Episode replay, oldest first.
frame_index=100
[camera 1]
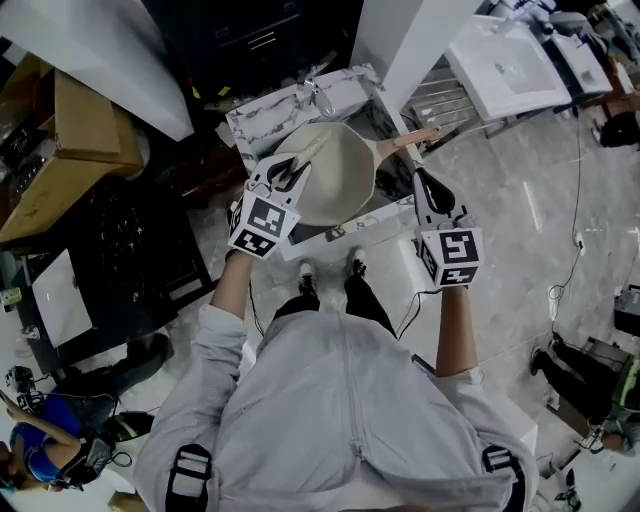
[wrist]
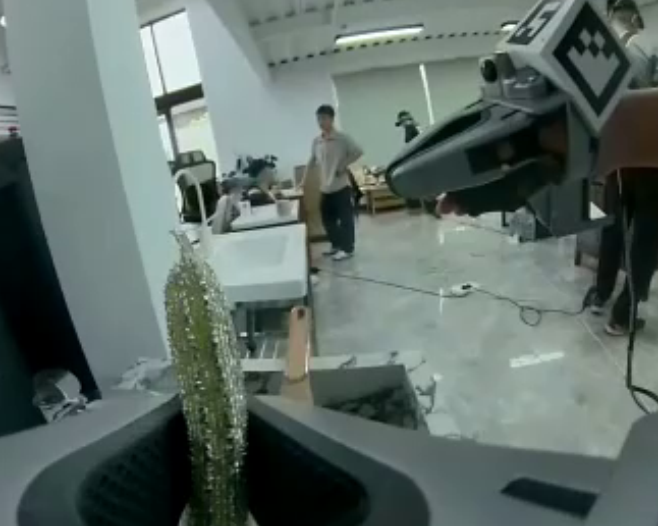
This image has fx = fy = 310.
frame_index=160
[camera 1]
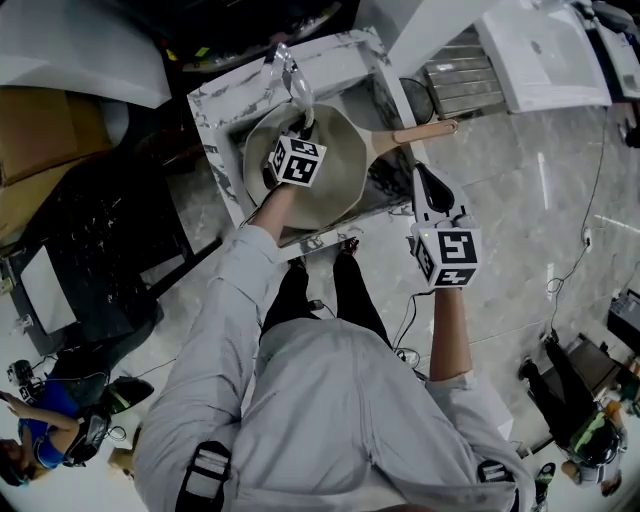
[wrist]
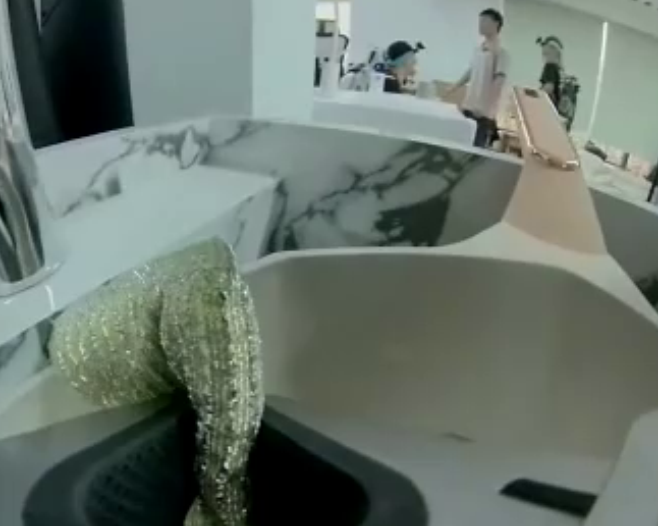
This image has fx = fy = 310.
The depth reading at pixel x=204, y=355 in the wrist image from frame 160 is 0.080 meters.
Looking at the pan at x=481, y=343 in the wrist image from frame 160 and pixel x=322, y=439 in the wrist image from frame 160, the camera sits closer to pixel x=322, y=439 in the wrist image from frame 160.
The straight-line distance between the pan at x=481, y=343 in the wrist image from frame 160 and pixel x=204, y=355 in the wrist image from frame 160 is 0.114 meters.
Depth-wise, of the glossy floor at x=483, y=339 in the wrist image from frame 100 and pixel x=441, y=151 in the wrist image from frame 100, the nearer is pixel x=441, y=151 in the wrist image from frame 100.
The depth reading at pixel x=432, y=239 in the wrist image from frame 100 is 3.852 meters.
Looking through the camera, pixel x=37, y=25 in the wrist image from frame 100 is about 0.321 meters away.
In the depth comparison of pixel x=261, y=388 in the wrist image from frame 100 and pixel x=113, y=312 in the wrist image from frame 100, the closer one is pixel x=261, y=388 in the wrist image from frame 100.
